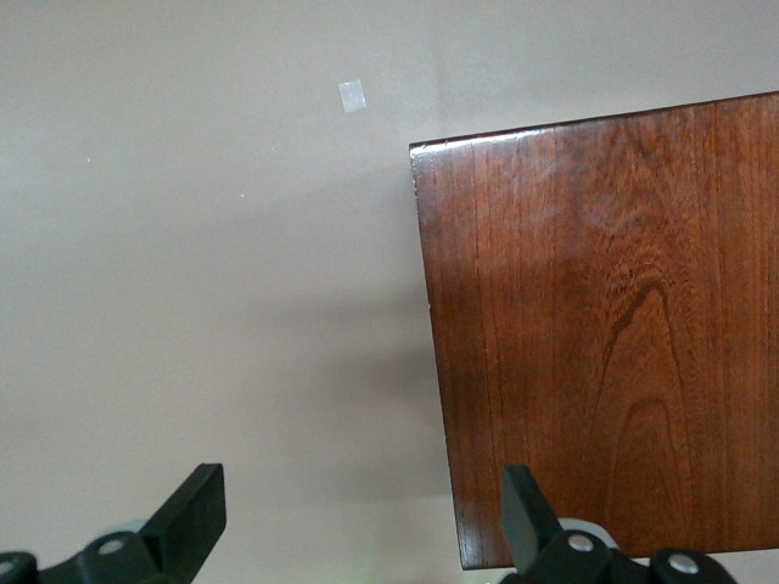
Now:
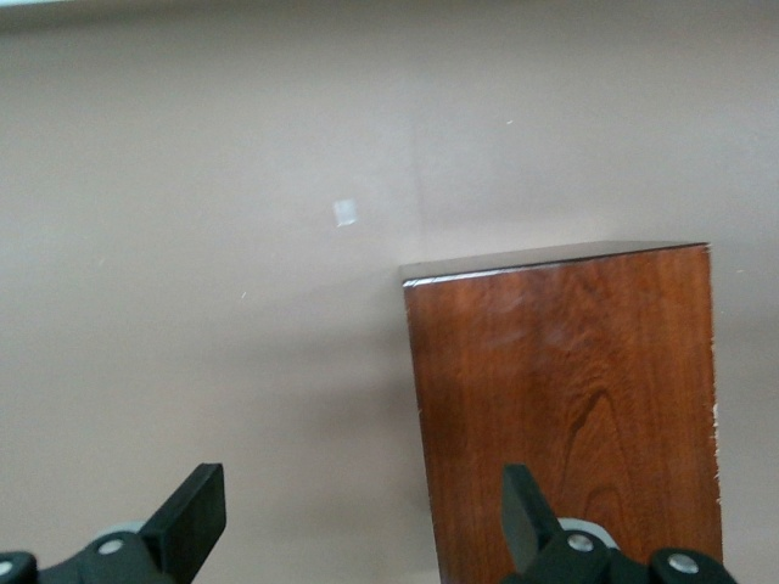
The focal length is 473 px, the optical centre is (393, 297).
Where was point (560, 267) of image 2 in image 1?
[607, 124]
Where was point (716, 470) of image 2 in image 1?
out of view
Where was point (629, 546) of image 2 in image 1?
[676, 468]
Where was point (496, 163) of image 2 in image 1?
[531, 30]
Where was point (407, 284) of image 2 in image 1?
[414, 151]
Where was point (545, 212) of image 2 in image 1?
[590, 90]
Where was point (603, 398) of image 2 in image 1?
[654, 292]
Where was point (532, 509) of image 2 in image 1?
on the gripper
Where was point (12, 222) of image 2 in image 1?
out of view
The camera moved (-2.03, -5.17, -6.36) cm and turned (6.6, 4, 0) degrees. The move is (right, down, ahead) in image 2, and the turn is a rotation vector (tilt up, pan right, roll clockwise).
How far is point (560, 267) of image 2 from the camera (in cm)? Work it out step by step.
In image 1: (607, 124)
Lens distortion: small
Without the rotation = (607, 124) rotated by (-6.6, -4, 0) degrees = (562, 187)
Parallax in y = 187 − 267 = -80 px
Pixels from centre = 187 − 297 = -110 px
Depth = (focal length × move down − pixels from centre × move ahead) / parallax = (473 × (-5.17) − (-110) × (-6.36)) / (-80) = (-2445.41 − 699.6) / (-80) = -3145.01 / (-80) = 39.3 cm
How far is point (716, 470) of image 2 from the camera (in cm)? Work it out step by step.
In image 1: out of view, so can't triangulate
Depth ≈ 41.1 cm
